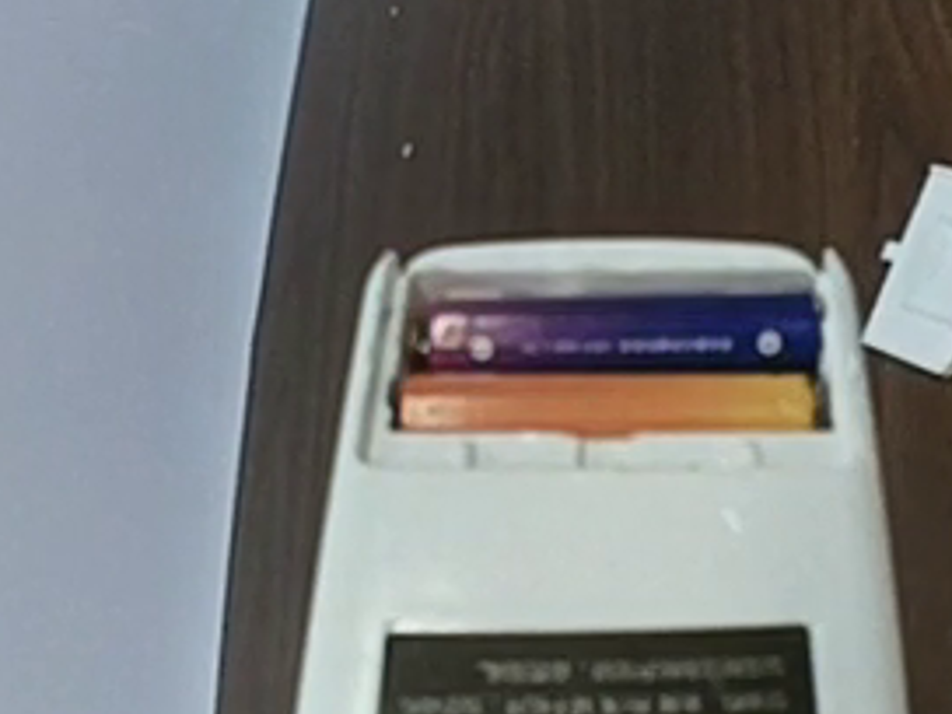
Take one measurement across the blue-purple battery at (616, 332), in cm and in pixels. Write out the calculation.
Physical size ≈ 4.4 cm
Opposite edges: (414, 332), (820, 332)
Size in the image = 820 − 414 = 406 px
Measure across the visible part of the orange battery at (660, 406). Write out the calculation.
Physical size ≈ 4.2 cm
Opposite edges: (400, 406), (813, 406)
Size in the image = 813 − 400 = 413 px
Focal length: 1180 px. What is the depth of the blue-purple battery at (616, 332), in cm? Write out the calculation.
Distance = focal length × physical size / size in the image = 1180 × 4.4 / 406 = 12.8 cm
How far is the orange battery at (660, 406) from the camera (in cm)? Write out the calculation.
Distance = focal length × physical size / size in the image = 1180 × 4.2 / 413 = 12.0 cm
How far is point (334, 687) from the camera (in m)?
0.097
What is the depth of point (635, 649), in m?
0.098
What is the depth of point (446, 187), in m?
0.502
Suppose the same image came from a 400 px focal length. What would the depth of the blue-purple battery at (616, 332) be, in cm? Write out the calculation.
Distance = focal length × physical size / size in the image = 400 × 4.4 / 406 = 4.3 cm
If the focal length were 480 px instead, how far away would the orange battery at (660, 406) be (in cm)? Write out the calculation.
Distance = focal length × physical size / size in the image = 480 × 4.2 / 413 = 4.9 cm
